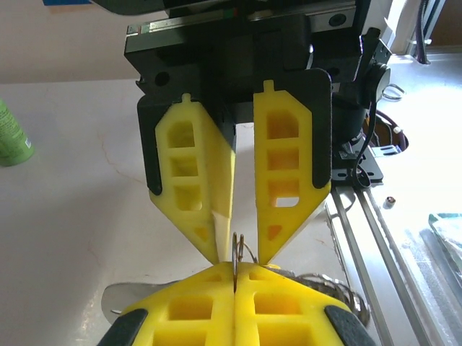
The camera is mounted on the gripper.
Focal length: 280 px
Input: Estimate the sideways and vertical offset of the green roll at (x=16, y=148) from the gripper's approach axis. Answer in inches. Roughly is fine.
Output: Left by 12 in, then down by 3 in.
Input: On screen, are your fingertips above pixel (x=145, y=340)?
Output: Yes.
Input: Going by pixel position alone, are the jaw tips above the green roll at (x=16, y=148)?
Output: No.
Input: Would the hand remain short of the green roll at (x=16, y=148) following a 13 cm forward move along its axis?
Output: Yes.
